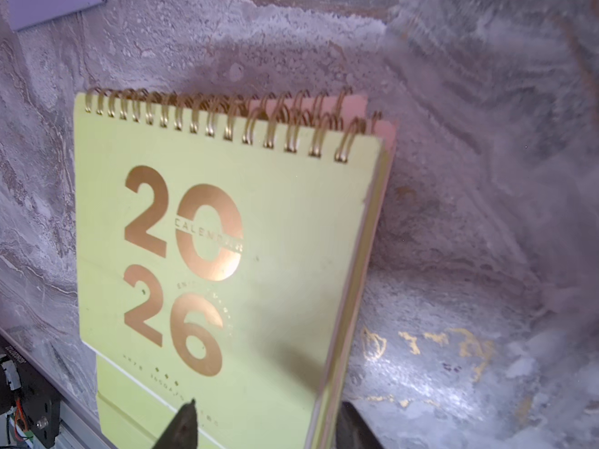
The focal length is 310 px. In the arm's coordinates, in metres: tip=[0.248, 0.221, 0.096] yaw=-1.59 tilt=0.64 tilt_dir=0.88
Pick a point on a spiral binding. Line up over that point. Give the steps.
Spiral binding: pixel (136, 99)
Where the gripper would land: (293, 386)
Gap right in the picture ~ -0.074 m
Gap up in the picture ~ 0.108 m
Picture right, in the arm's axes = (cos(yaw), sin(yaw)) = (cos(-1.59), sin(-1.59)) = (-0.019, -1.000)
Picture up, in the arm's axes = (-sin(yaw), cos(yaw)) = (1.000, -0.019)
Move = gap right * picture right + gap up * picture up = -0.074 * (-0.019, -1.000) + 0.108 * (1.000, -0.019) = (0.109, 0.072) m
Target = tip + move = (0.248, 0.221) + (0.109, 0.072) = (0.357, 0.293) m
Distance to move = sqrt(0.109**2 + 0.072**2) = 0.131 m
Lined up before the move (within 0.02 m)? 0.131 >= 0.02, so no
